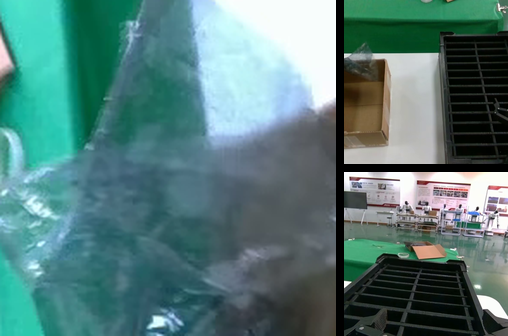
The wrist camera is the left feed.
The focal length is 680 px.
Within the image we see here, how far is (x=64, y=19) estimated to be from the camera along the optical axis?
2.987ft

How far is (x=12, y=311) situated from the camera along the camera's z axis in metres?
1.019

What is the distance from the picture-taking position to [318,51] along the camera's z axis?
1.749ft

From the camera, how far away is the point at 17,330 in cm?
100.6

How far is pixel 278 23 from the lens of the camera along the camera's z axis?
0.565 meters

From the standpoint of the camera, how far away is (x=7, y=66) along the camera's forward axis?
101.2cm

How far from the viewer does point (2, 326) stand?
105.2 centimetres

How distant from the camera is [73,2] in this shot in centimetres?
91.4
